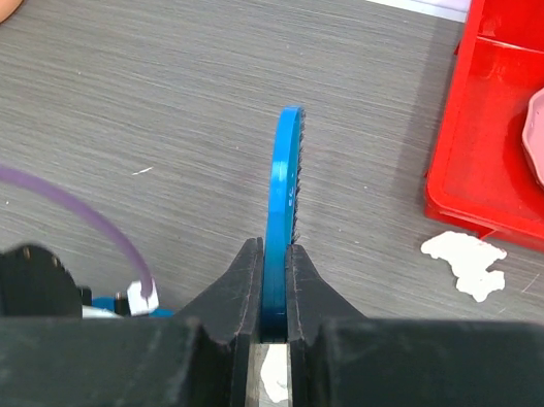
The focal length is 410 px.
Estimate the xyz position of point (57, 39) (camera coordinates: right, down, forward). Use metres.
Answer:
(-0.290, -0.222, 0.547)

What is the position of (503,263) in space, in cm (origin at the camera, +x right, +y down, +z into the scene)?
(23.4, 6.0, 40.0)

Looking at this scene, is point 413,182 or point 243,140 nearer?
point 413,182

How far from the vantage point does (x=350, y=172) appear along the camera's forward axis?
1.475 ft

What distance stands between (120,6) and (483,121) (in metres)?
0.499

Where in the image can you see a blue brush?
(285, 192)

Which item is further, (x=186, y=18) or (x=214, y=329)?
(x=186, y=18)

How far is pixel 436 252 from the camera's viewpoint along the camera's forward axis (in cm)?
40.8

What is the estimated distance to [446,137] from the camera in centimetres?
37.0

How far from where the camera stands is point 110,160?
1.564ft

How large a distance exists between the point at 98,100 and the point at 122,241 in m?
0.191

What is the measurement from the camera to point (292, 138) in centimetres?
18.1

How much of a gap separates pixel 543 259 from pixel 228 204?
33.0 centimetres

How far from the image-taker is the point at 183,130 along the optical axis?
48.4 centimetres

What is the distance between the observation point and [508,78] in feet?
1.566

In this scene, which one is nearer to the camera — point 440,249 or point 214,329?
point 214,329

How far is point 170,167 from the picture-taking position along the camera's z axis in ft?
1.535

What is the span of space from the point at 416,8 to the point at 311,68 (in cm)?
17.1
